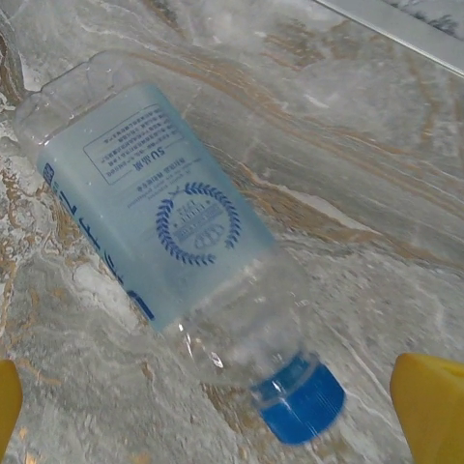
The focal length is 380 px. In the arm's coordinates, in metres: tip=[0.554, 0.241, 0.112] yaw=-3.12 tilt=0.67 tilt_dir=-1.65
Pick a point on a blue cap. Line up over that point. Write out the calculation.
Blue cap: at (303, 398)
Going straight down, the gripper lands at: (198, 360)
Error right in the image ≈ 0.038 m
Error up in the image ≈ -0.015 m
Image right, in the arm's axes = (cos(yaw), sin(yaw)) = (cos(-3.12), sin(-3.12)) = (-1.000, -0.022)
Image up, in the arm's axes = (-sin(yaw), cos(yaw)) = (0.022, -1.000)
Move = error right · image right + error up · image up = 0.038 · (-1.000, -0.022) + (-0.015) · (0.022, -1.000) = (-0.038, 0.014) m
New position = tip + move = (0.554, 0.241) + (-0.038, 0.014) = (0.516, 0.255) m
Distance to move = √((-0.038)² + 0.014²) = 0.040 m
Lined up already (within 0.02 m)? 0.040 ≥ 0.02, so no
